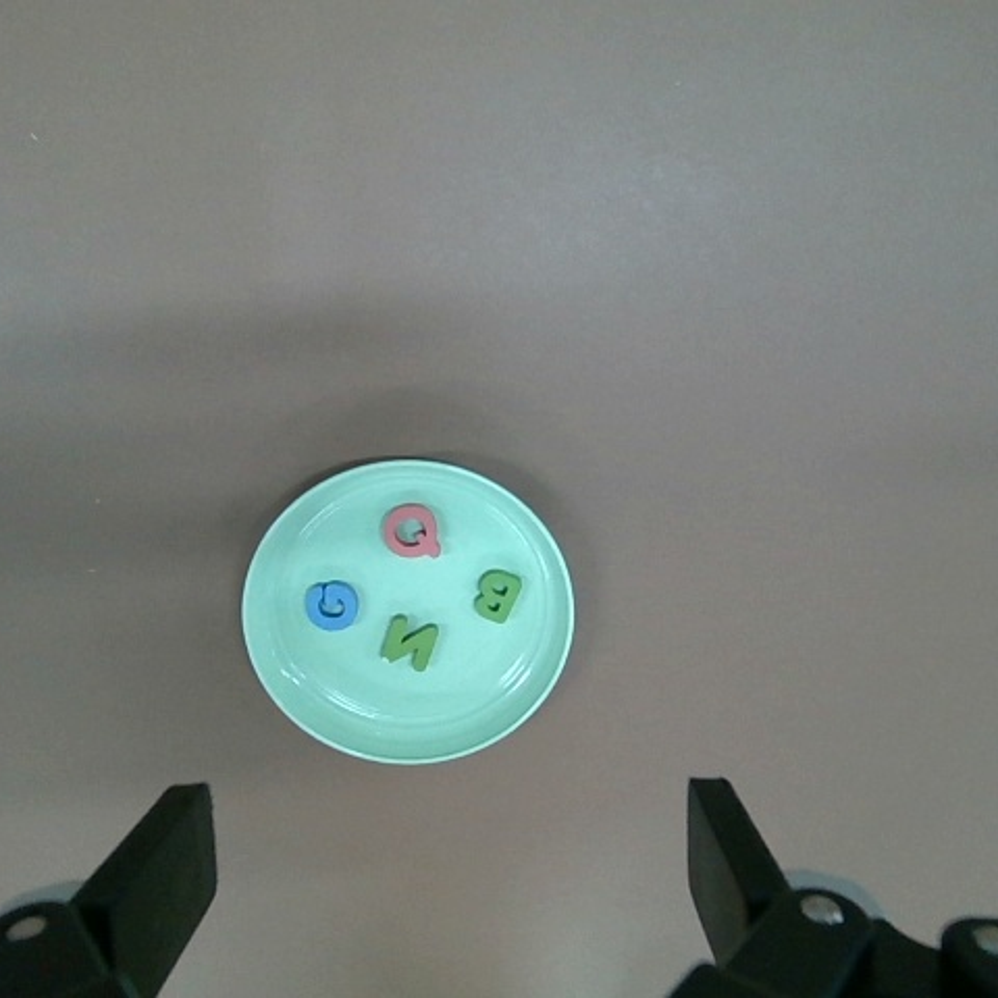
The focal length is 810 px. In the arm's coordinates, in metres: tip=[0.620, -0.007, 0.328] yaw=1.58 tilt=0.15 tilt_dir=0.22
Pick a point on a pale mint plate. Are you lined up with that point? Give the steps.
Pale mint plate: at (408, 601)
Spot straight below the gripper: (461, 455)
Offset right in the picture ≈ -0.035 m
Offset up in the picture ≈ -0.093 m
Picture right, in the arm's axes = (cos(yaw), sin(yaw)) = (cos(1.58), sin(1.58)) = (-0.009, 1.000)
Picture up, in the arm's axes = (-sin(yaw), cos(yaw)) = (-1.000, -0.009)
Move = offset right × picture right + offset up × picture up = -0.035 × (-0.009, 1.000) + (-0.093) × (-1.000, -0.009) = (0.093, -0.034) m
Goal = tip + move = (0.620, -0.007) + (0.093, -0.034) = (0.713, -0.041) m
Length of the move = √(0.093² + (-0.034)²) = 0.099 m
Lined up (within 0.02 m)? 0.099 ≥ 0.02, so no
